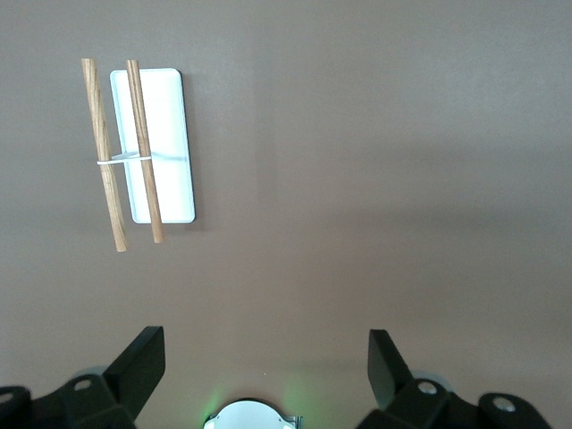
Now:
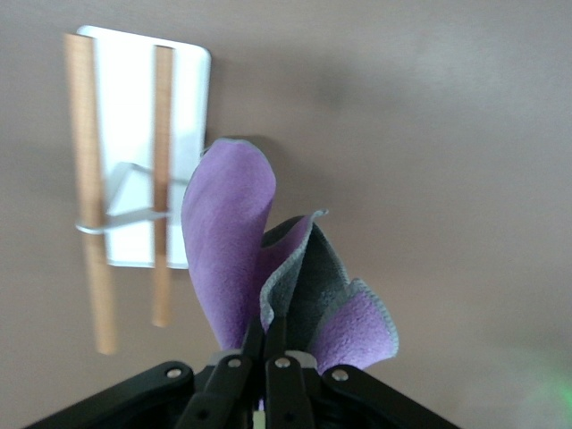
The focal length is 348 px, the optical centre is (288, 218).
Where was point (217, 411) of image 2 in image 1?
on the gripper
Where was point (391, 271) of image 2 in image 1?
[355, 216]
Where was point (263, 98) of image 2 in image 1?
[218, 92]
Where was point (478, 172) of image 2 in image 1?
[403, 118]
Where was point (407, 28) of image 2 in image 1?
[303, 25]
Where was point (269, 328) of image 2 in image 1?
on the gripper
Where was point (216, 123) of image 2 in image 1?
[193, 114]
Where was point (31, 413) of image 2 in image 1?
[108, 351]
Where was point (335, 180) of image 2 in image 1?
[283, 142]
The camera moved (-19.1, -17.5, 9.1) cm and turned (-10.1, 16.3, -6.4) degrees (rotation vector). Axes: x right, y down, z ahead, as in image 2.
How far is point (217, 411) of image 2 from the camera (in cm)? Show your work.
In image 1: it moves with the camera, so can't triangulate
Depth: about 8.8 cm
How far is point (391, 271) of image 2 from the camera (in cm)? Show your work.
In image 1: (355, 216)
Lens distortion: small
Without the rotation = (355, 216) rotated by (10.1, -16.3, 6.4) degrees = (259, 156)
Shift in x = 259 - 391 = -132 px
Pixels from centre = 259 - 288 = -29 px
Depth = (focal length * move right - pixels from centre * move ahead) / shift = (348 * (-19.1) - (-29) * 9.1) / (-132) = (-6646.8 - (-263.9)) / (-132) = -6382.9 / (-132) = 48.4 cm
